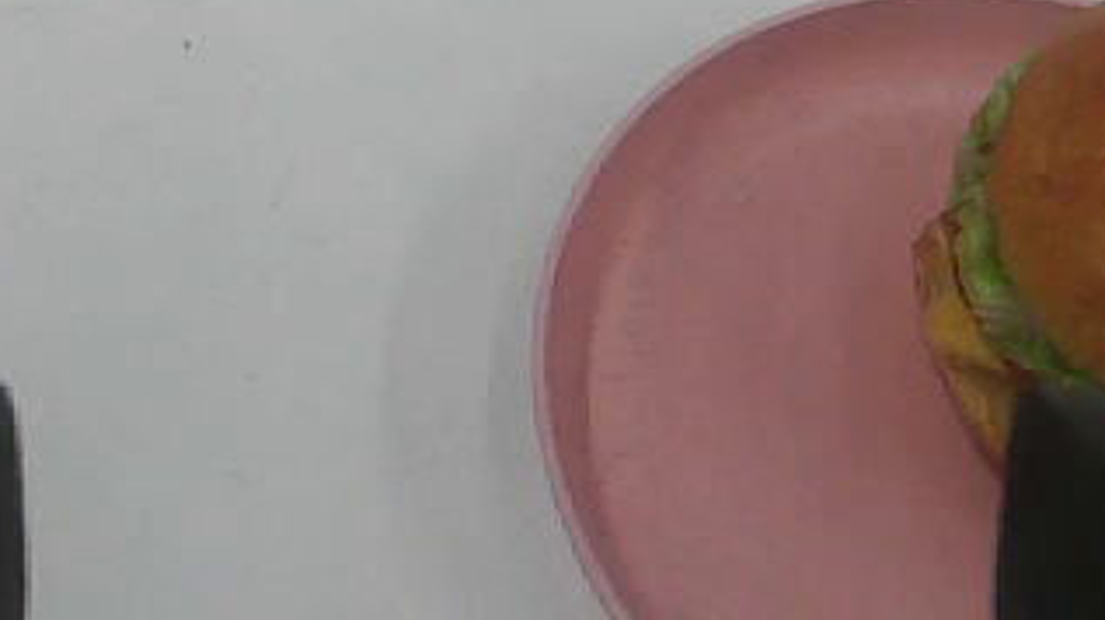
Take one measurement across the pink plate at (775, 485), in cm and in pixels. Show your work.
True size ≈ 9.4 cm
Edges: (540, 433), (965, 438)
Size in the image = √((965 - 540)² + (438 - 433)²) = 425 px
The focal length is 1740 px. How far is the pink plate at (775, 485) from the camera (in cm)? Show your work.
Distance = focal length · true size / size in the image = 1740 · 9.4 / 425 = 38.5 cm
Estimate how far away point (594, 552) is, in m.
0.348
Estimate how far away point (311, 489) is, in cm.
37.9
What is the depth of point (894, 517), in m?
0.368
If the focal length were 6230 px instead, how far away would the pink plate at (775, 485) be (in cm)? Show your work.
Distance = focal length · true size / size in the image = 6230 · 9.4 / 425 = 137.8 cm
